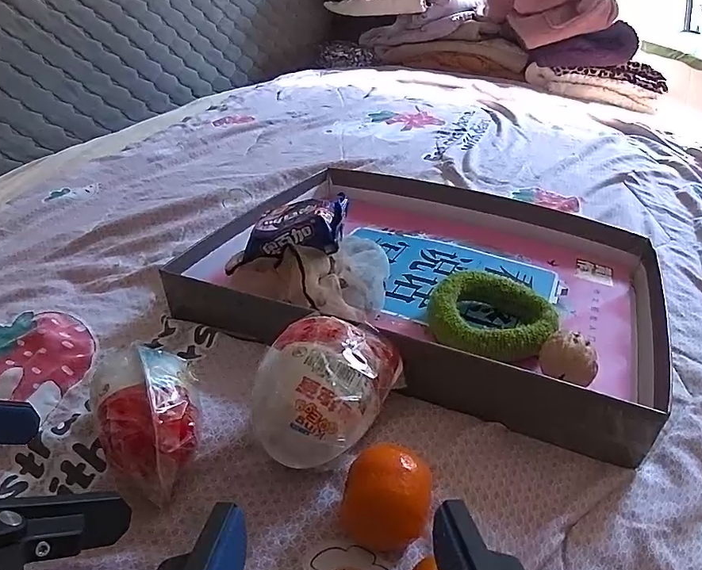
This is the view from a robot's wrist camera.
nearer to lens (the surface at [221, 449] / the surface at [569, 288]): The surface at [221, 449].
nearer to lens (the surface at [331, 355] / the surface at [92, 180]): The surface at [331, 355].
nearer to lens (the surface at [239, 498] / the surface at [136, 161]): The surface at [239, 498].
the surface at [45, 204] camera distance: 496 millimetres.
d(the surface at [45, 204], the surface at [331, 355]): 484 millimetres.
